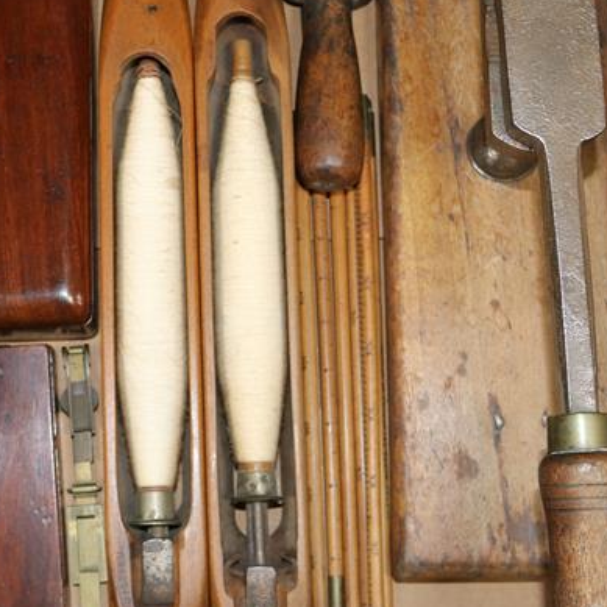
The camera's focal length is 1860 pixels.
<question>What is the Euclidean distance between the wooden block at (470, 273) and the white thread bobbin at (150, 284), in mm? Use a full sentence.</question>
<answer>The actual distance between the wooden block at (470, 273) and the white thread bobbin at (150, 284) is close to 141 mm.</answer>
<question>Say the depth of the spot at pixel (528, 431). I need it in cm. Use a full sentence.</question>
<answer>The distance between the lens and the spot at pixel (528, 431) is 81.2 cm.</answer>
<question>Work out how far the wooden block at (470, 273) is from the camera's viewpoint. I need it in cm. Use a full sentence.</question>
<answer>The estimated depth of the wooden block at (470, 273) from the camera is 82.1 cm.</answer>
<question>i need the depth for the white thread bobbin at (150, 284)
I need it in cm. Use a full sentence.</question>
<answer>The white thread bobbin at (150, 284) has a depth from the camera of 81.2 cm.</answer>
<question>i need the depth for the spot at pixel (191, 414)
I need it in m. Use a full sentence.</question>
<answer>In this image, the depth of the spot at pixel (191, 414) is roughly 0.807 m.</answer>
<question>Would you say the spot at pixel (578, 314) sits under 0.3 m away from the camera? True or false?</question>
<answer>false</answer>
